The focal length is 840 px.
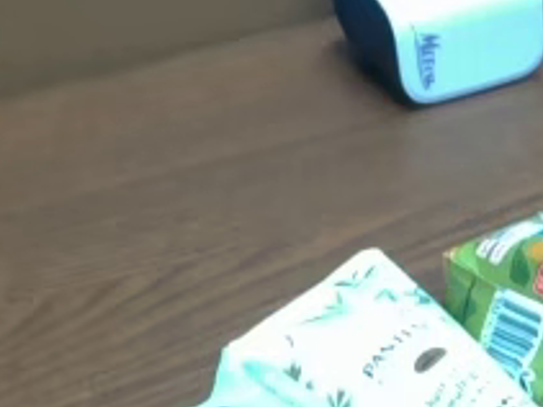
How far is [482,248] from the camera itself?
1.044 ft

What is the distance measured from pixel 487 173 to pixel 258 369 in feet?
0.597

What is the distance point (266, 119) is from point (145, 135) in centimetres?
7.6

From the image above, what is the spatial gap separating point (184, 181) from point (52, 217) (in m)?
0.076

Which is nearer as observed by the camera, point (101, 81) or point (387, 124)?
point (387, 124)

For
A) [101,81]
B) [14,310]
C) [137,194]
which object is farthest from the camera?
[101,81]

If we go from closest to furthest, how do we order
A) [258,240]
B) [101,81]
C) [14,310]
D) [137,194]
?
1. [14,310]
2. [258,240]
3. [137,194]
4. [101,81]

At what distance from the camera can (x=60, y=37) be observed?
0.604 m

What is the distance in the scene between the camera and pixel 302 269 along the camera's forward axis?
1.286 ft

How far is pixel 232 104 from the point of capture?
0.540 m

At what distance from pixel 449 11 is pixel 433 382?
0.266 meters

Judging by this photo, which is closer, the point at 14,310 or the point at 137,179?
the point at 14,310

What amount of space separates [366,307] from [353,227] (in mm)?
97

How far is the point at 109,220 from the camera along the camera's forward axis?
443mm

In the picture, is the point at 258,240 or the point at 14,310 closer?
the point at 14,310

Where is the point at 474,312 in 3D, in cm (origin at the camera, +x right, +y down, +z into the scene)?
(7.1, 3.9, 32.0)

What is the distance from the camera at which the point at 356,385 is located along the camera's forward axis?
0.957 ft

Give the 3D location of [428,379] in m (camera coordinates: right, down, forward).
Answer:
(0.047, 0.055, 0.277)

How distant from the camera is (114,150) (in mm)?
510

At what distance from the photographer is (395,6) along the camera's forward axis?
0.482 metres

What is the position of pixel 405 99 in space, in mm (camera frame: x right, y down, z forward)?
(75, -61, 507)

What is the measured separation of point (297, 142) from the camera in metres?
0.488

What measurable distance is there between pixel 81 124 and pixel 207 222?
0.157 m
